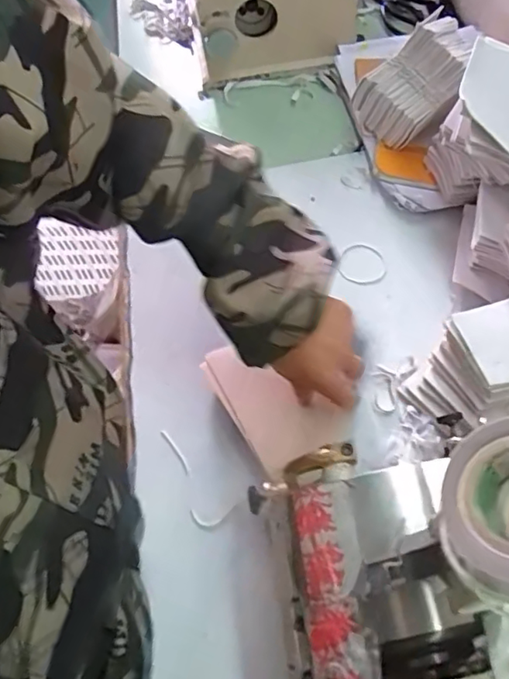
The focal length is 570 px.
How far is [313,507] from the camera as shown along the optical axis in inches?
15.28

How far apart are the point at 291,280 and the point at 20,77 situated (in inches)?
8.91

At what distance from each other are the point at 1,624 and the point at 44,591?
0.105 feet

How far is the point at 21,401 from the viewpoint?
351 millimetres

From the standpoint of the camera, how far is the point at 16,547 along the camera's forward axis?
33.2 centimetres

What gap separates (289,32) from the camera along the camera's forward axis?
0.763 meters

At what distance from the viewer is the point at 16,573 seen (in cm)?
32.8

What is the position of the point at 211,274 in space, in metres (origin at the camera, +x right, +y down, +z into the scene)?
(-0.031, -0.052, 0.435)

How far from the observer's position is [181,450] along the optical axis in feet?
1.844

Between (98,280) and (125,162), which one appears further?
(98,280)

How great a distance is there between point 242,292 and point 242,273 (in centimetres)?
1.5

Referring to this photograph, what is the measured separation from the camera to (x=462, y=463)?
0.644 feet

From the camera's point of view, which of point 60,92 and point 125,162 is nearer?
point 60,92

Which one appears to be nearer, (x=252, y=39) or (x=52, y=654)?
(x=52, y=654)

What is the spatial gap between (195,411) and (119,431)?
11.0 centimetres

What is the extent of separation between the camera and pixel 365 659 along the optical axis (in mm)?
343

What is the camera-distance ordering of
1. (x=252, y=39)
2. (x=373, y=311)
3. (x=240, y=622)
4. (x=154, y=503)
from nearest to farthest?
(x=240, y=622)
(x=154, y=503)
(x=373, y=311)
(x=252, y=39)

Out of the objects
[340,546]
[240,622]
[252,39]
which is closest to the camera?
[340,546]

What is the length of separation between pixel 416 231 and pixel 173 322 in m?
0.303

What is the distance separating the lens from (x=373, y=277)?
0.633 m

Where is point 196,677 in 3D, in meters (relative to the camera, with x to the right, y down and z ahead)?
(-0.042, 0.264, 0.492)

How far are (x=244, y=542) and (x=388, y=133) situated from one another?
19.40 inches

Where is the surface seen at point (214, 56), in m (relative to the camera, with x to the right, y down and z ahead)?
(-0.057, -0.403, 0.779)
